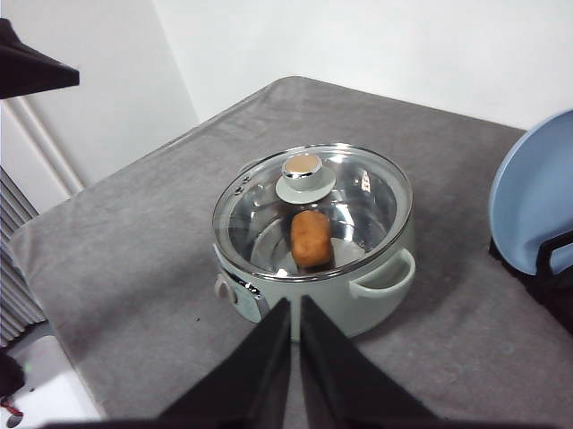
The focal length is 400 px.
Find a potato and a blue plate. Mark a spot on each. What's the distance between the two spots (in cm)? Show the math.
Potato: pixel (311, 248), depth ~ 49.3 cm
Blue plate: pixel (532, 188), depth ~ 47.6 cm
Offset across the image ~ 26.7 cm
Depth offset = 49.3 - 47.6 = 1.7 cm
Straight-line distance = sqrt(offset across the image**2 + depth offset**2) = sqrt(26.7**2 + 1.7**2) = 26.8 cm
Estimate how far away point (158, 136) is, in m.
1.666
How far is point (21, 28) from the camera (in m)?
1.216
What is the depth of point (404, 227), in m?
0.430
